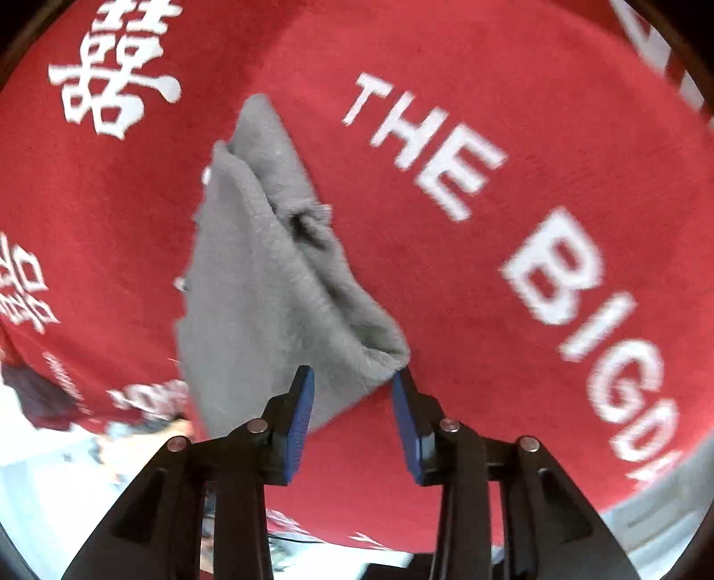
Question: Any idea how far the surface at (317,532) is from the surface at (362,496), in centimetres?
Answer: about 17.5 centimetres

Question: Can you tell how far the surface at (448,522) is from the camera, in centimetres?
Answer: about 4.3 centimetres

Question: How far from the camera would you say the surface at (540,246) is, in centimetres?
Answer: about 8.9 centimetres

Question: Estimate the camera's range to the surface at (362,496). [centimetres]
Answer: about 18.3 centimetres

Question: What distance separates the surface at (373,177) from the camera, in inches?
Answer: about 5.4 inches

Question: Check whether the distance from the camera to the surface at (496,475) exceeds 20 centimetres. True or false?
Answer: false

